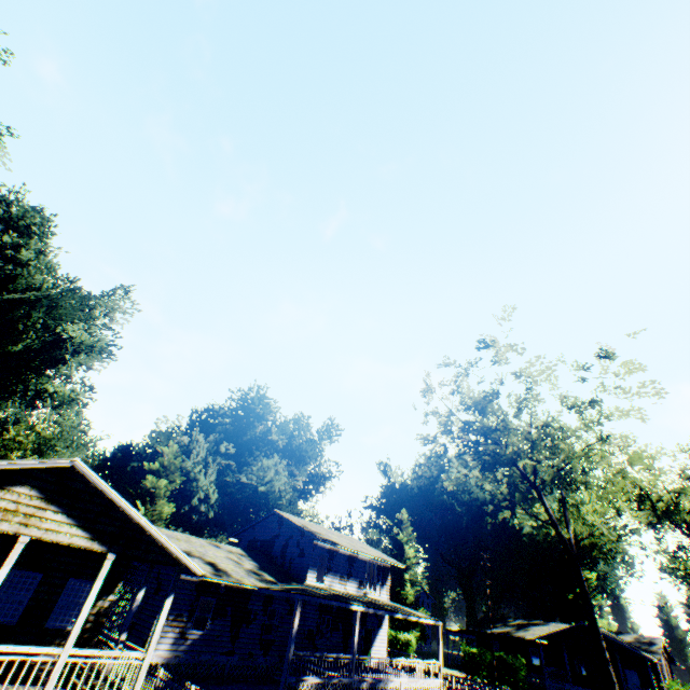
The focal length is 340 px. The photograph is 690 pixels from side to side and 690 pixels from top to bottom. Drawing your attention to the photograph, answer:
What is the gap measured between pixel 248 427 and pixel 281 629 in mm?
28183

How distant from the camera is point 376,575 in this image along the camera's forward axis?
30.7 metres

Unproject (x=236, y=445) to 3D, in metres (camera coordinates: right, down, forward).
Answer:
(-15.16, 14.11, 48.28)

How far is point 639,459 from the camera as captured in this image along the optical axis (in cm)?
1889

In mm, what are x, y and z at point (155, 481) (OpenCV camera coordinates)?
(-18184, 13107, 33156)

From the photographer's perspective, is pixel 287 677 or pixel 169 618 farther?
pixel 169 618

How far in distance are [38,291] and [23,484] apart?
34095 millimetres

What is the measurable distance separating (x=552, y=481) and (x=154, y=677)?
78.4 ft

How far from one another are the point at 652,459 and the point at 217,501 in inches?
1608

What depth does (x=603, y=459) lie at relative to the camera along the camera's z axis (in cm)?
2064

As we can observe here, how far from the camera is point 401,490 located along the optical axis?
7981cm

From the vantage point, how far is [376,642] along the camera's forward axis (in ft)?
91.8

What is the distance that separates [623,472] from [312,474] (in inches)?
1537

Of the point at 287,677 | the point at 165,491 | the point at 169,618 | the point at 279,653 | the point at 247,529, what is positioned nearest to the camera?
the point at 287,677

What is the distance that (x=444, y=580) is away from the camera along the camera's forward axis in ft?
258

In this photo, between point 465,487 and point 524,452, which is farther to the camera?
point 465,487

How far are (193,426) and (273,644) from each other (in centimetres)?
3206

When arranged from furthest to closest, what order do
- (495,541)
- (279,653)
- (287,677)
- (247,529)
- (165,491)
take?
(495,541)
(165,491)
(247,529)
(279,653)
(287,677)

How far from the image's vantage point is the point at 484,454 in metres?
26.4

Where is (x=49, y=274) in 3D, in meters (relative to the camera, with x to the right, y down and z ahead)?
(-29.27, -6.98, 34.12)

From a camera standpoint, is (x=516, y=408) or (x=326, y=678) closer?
(x=326, y=678)

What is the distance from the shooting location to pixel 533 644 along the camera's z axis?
4456 cm

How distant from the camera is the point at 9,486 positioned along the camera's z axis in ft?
33.4
